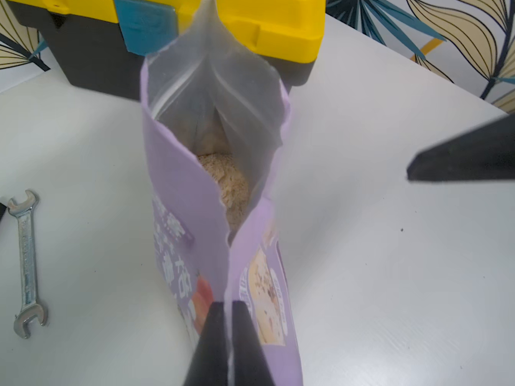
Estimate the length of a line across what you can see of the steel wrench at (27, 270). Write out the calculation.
Actual span: about 12.4 cm
Opposite edges: (24, 201), (30, 321)
Span in the image = sqrt((30 - 24)^2 + (321 - 201)^2) = 120 px
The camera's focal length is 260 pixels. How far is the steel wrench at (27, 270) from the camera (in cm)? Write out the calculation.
Depth = focal length * actual span / span in the image = 260 * 12.4 / 120 = 26.9 cm
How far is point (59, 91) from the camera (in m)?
0.403
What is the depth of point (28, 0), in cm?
28.1
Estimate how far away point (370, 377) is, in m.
0.242
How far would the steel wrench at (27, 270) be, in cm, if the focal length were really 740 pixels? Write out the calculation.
Depth = focal length * actual span / span in the image = 740 * 12.4 / 120 = 76.5 cm
